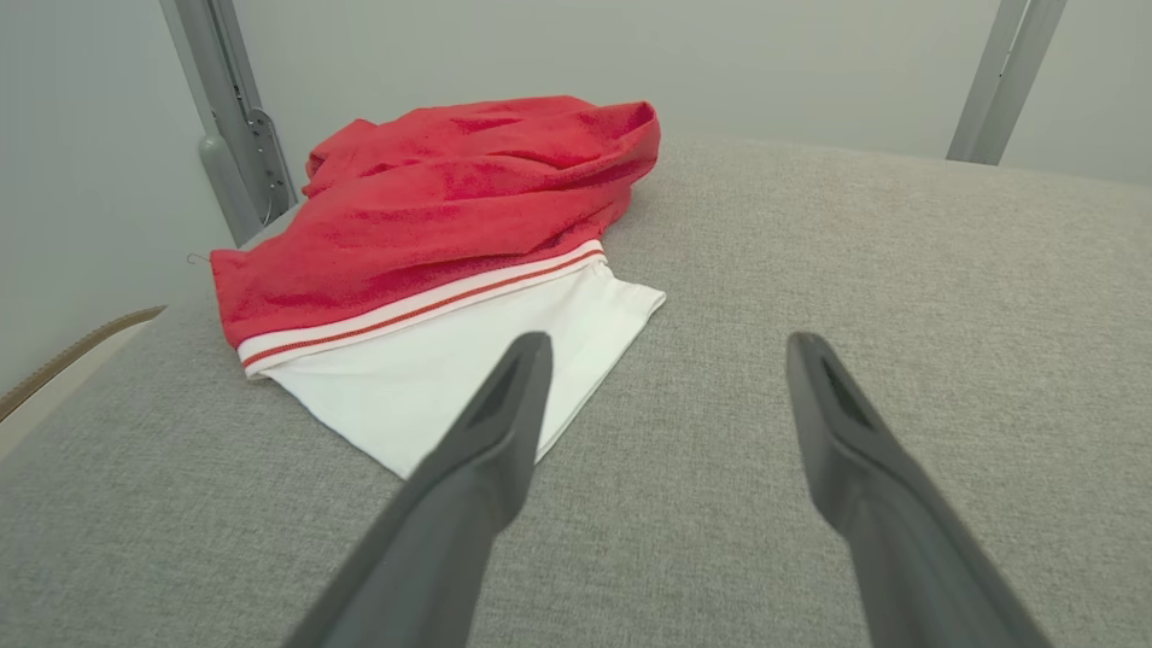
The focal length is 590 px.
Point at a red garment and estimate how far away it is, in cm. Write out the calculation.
Location: (460, 191)
Endpoints: (274, 238), (651, 166)
Apparent size = sqrt((651 - 274)^2 + (238 - 166)^2) = 384 px
Real size: about 19.5 cm
Depth = focal length * real size / apparent size = 590 * 19.5 / 384 = 30.0 cm
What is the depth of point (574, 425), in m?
0.229
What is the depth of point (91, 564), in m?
0.185
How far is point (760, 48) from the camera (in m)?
0.744
